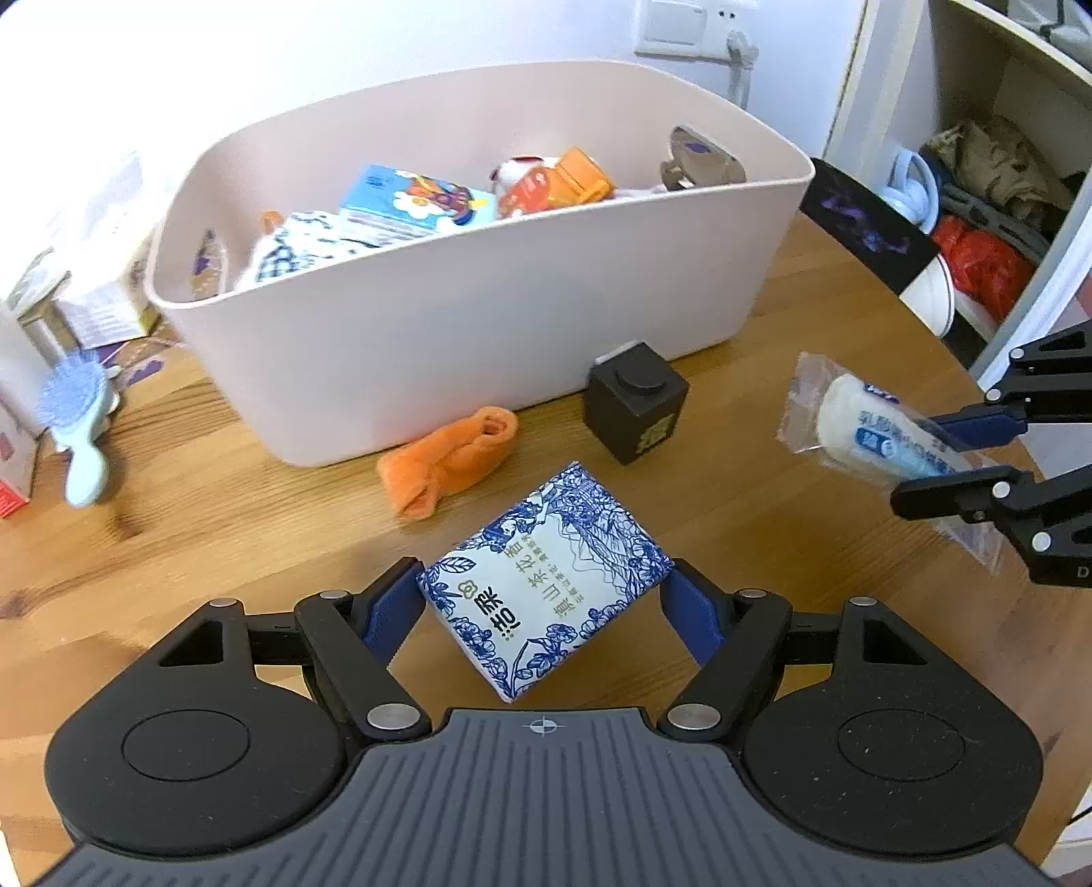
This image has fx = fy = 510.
Next: overall length of the soft tissue pack. (Unit: m) A rough figure will do.
=> around 0.06 m
Find which of the soft tissue pack and the wooden table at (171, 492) lies farther from the camera.
=> the wooden table
need width of the soft tissue pack
(Unit: m) A rough figure will do.
=> around 0.04 m
how far away is the soft tissue pack at (547, 580) from the wooden table
(Unit: m) A rough figure will do.
=> around 0.21 m
